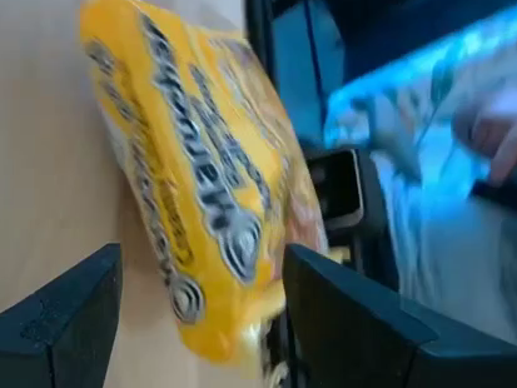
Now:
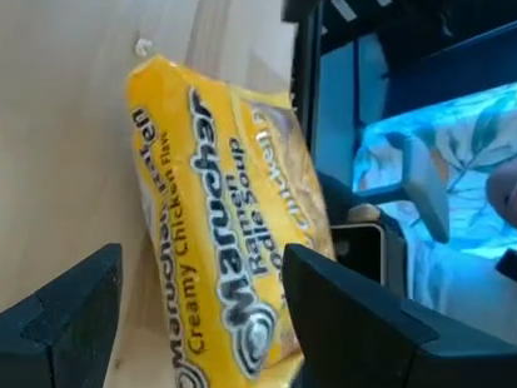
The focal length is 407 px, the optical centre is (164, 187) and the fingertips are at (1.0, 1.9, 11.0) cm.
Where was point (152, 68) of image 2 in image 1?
out of view
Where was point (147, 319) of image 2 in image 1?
[134, 259]
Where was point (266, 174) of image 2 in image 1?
[230, 98]
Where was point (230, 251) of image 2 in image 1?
[206, 166]
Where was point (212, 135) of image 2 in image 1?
[170, 58]
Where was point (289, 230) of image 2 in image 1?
[264, 150]
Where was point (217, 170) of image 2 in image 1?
[180, 91]
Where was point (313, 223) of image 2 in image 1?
[286, 146]
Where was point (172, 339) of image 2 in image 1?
[160, 260]
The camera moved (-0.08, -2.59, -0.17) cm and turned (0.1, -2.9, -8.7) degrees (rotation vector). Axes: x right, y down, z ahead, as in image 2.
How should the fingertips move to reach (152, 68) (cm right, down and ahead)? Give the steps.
In image 1: out of view, so can't triangulate
Depth ≈ 14.7 cm
Right of the camera = (x - centre x) * depth / focal length = (152 - 164) * 14.7 / 407 = -0.4 cm
Down from the camera = (y - centre y) * depth / focal length = (68 - 187) * 14.7 / 407 = -4.3 cm
Offset = (right, down, depth) - fingertips = (-0.4, -4.3, 14.7) - (1.0, 1.9, 11.0) = (-1.4, -6.2, 3.7) cm
Would the fingertips close on that exact spot? no
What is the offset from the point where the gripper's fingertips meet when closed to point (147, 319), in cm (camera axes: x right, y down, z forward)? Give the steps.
In image 1: (134, 259)
Lens distortion: small
With the camera's turn undone = (134, 259) rotated by (-0.1, 2.9, 8.7) degrees = (144, 256)
Parallax in y = 256 - 319 = -63 px
Pixels from centre = 256 - 187 = 69 px
Depth = (focal length * move down - pixels from centre * move ahead) / parallax = (407 * (-2.59) - 69 * (-0.17)) / (-63) = (-1054.13 - (-11.73)) / (-63) = -1042.4 / (-63) = 16.5 cm
Right of the camera = (x - centre x) * depth / focal length = (147 - 164) * 16.5 / 407 = -0.7 cm
Down from the camera = (y - centre y) * depth / focal length = (319 - 187) * 16.5 / 407 = 5.4 cm
Offset = (right, down, depth) - fingertips = (-0.7, 5.4, 16.5) - (1.0, 1.9, 11.0) = (-1.7, 3.5, 5.5) cm
Would the fingertips close on that exact spot? no
